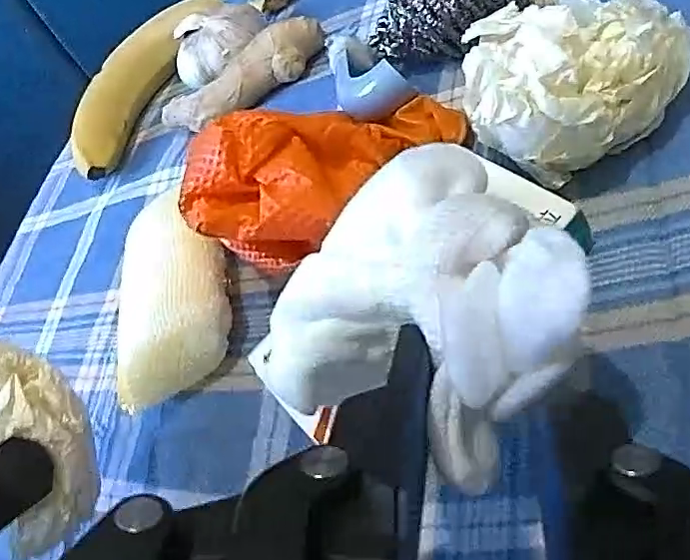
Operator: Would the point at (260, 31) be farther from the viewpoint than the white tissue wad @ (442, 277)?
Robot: yes
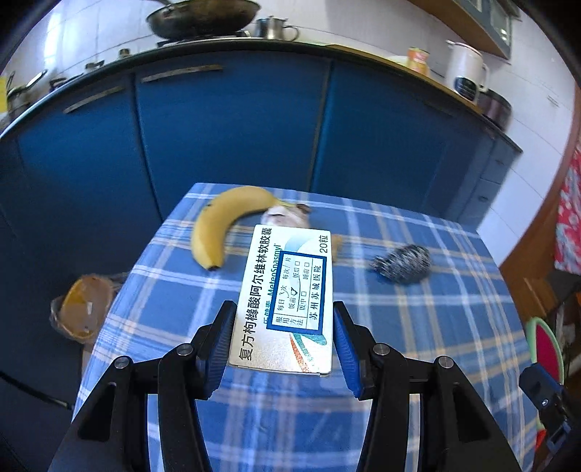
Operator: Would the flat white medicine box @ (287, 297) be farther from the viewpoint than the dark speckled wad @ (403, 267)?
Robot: no
